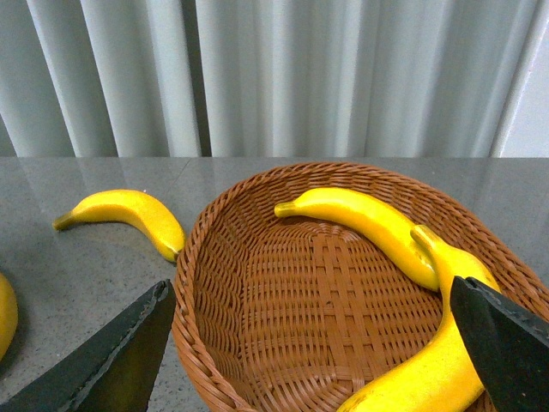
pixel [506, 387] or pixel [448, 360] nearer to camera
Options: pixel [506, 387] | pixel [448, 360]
pixel [506, 387]
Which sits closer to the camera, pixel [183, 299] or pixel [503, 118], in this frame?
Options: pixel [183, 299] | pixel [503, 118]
pixel [183, 299]
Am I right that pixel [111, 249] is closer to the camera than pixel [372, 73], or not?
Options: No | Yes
Yes
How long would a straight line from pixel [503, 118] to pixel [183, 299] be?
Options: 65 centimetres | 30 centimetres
65 centimetres
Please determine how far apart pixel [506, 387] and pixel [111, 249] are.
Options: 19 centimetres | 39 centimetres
39 centimetres
